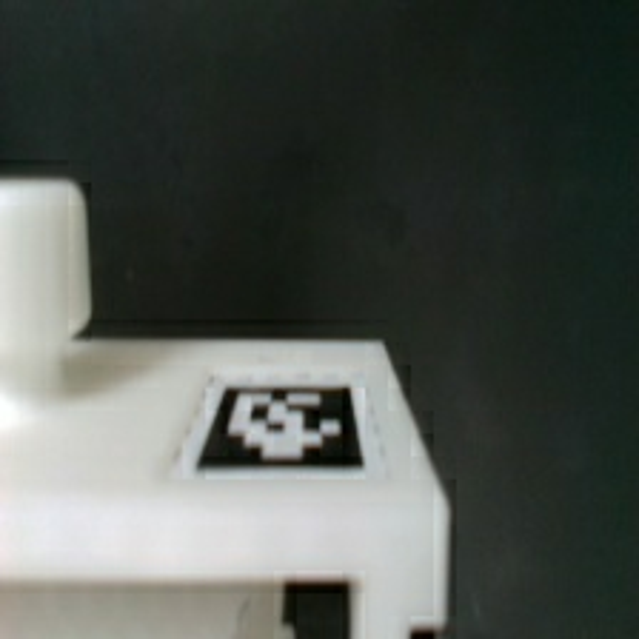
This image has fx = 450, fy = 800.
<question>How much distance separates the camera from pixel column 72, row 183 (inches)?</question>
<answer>approx. 5.0 in</answer>
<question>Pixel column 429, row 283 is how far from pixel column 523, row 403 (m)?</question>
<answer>approx. 0.038 m</answer>
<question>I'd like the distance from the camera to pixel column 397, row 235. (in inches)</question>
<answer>approx. 5.2 in</answer>
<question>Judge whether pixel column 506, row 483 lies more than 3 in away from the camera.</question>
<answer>yes</answer>
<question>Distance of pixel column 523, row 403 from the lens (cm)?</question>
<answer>approx. 14.0 cm</answer>
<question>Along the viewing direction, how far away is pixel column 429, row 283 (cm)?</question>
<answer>approx. 13.4 cm</answer>
